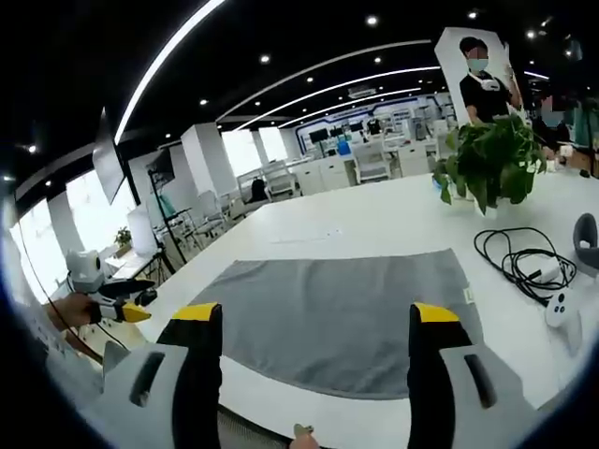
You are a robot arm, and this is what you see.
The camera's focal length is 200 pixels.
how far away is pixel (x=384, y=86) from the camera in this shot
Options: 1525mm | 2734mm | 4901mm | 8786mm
4901mm
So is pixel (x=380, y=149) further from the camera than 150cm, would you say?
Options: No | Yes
Yes
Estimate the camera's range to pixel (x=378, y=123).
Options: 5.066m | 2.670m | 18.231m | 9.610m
5.066m
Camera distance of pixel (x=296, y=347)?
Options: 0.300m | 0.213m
0.300m
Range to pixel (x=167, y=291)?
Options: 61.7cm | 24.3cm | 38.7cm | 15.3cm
61.7cm
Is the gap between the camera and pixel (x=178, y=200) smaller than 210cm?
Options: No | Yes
No
